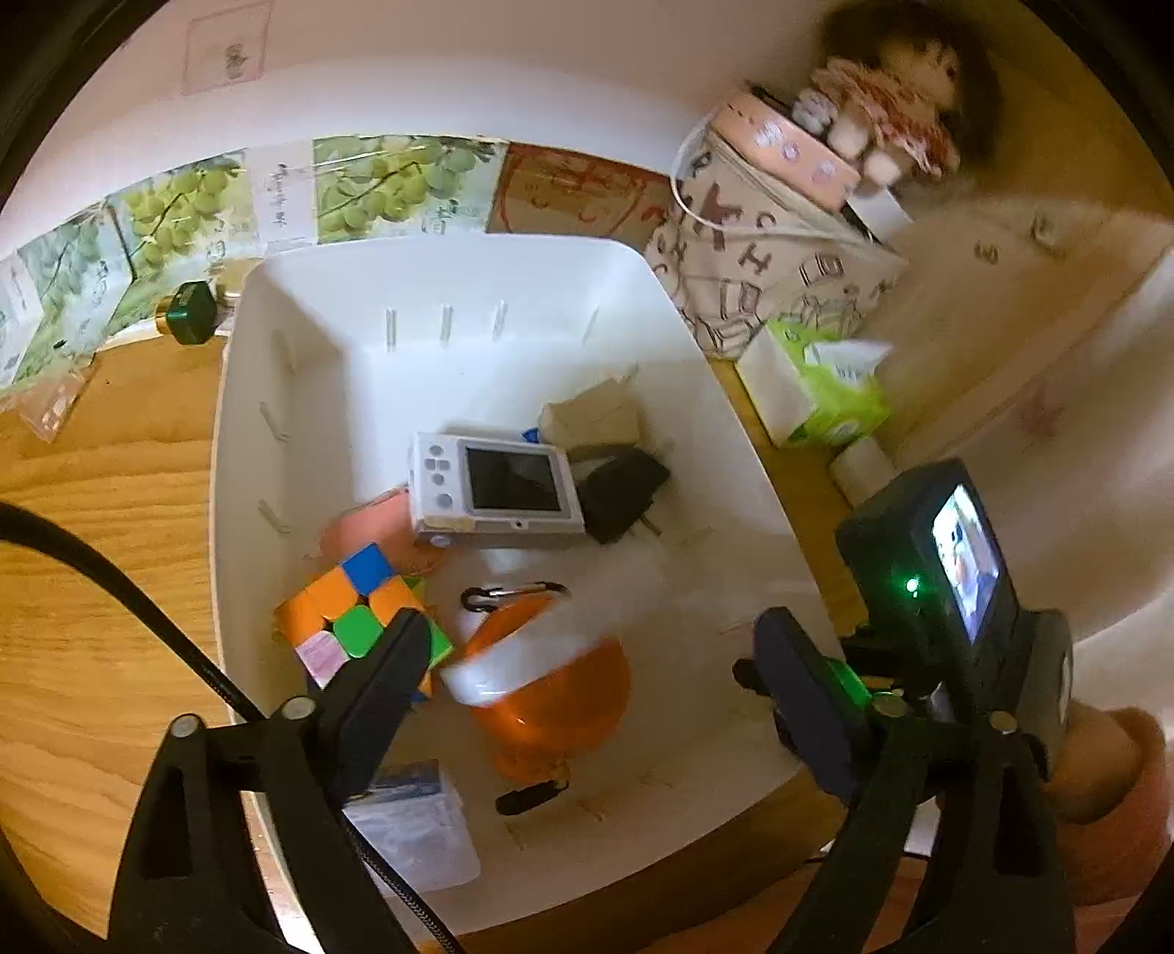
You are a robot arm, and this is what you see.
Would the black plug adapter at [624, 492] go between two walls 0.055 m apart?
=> Yes.
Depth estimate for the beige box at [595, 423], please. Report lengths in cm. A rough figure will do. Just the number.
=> 27
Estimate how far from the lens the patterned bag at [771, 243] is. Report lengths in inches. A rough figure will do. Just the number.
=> 11
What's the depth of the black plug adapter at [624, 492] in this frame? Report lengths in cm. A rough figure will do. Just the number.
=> 25
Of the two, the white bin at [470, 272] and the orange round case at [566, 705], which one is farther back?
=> white bin
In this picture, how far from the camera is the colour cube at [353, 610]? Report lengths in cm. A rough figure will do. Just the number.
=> 15
